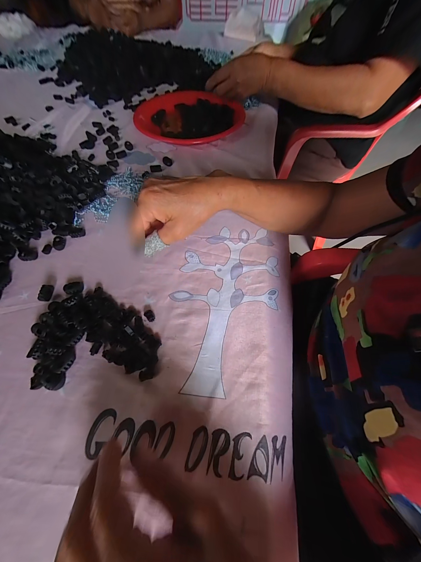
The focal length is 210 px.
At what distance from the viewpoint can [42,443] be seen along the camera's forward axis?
20.2 centimetres

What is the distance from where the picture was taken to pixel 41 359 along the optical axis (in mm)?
236

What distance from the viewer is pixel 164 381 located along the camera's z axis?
229 mm

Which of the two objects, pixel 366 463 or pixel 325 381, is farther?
pixel 325 381

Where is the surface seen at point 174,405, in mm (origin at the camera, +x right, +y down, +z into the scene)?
(-37, 129, 218)

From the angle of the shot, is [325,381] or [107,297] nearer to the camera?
[325,381]

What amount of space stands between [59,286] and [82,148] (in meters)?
0.35

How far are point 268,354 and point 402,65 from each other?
2.124 ft

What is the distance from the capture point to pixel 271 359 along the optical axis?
0.24 metres

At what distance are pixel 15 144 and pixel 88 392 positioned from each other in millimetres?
478

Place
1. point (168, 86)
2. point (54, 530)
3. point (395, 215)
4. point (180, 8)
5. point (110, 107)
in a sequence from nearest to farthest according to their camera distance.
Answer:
point (54, 530)
point (395, 215)
point (110, 107)
point (168, 86)
point (180, 8)

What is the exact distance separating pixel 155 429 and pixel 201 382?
6.0 cm

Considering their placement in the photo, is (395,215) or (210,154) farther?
(210,154)

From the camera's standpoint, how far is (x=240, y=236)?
0.34 metres

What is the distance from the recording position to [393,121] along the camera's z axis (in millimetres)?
492

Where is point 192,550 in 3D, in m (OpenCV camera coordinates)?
(-0.010, 0.149, 0.117)

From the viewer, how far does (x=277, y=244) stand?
13.44 inches

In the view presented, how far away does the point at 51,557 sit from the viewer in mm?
166

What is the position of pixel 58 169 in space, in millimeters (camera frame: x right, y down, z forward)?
(-267, -196, 369)

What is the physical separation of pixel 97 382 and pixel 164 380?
72mm

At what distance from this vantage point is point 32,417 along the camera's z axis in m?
0.21

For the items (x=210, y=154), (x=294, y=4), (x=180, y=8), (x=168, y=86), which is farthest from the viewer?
(x=294, y=4)

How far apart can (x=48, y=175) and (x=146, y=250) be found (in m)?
0.24
